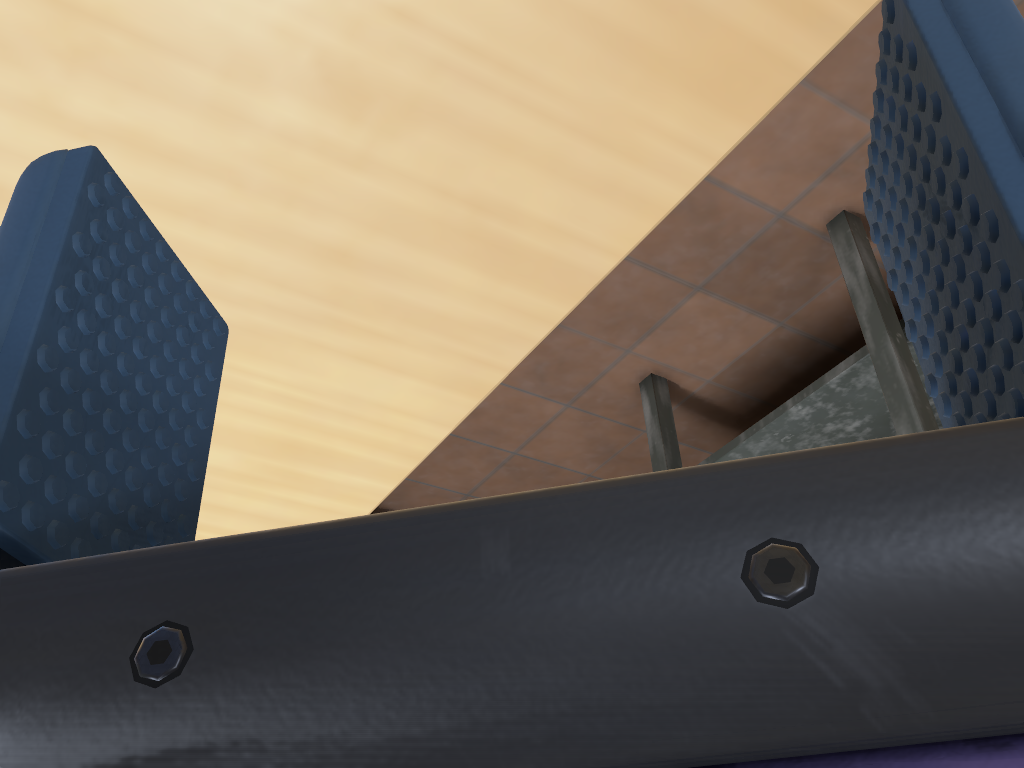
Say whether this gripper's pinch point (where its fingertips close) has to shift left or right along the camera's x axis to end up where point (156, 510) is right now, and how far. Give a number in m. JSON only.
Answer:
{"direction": "left", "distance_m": 0.043}

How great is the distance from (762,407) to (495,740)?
1995mm

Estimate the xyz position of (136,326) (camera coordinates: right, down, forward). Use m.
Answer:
(-0.048, -0.007, 0.123)

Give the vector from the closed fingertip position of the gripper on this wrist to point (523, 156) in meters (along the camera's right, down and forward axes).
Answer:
(0.005, -0.044, 0.175)

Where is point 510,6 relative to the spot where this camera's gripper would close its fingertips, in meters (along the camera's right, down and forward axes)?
(0.001, -0.074, 0.133)

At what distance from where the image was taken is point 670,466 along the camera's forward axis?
1.751 meters

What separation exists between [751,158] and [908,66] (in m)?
1.420

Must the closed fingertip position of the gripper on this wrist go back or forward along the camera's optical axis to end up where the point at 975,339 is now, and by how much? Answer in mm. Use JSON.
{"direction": "back", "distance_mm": 31}

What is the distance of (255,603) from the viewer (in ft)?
0.228

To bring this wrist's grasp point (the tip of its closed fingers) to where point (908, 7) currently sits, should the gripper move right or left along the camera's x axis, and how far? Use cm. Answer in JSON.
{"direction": "right", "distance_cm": 4.3}

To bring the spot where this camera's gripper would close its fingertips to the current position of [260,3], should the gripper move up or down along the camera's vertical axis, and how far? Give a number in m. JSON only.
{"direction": "up", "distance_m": 0.074}

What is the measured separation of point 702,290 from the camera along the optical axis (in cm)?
168.8

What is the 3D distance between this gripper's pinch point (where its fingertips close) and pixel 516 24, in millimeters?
155

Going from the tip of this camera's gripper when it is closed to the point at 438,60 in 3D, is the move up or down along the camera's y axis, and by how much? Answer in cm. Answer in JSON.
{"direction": "up", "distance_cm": 6.4}

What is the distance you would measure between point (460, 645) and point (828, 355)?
189.4 cm

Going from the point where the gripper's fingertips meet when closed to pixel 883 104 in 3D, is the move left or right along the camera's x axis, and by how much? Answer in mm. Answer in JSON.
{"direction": "right", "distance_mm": 46}

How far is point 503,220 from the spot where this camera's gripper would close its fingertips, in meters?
0.198

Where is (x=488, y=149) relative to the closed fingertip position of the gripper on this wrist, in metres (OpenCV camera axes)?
(-0.006, -0.045, 0.172)

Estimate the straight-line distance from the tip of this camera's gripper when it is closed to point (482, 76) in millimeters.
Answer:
162

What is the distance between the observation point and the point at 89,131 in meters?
0.288
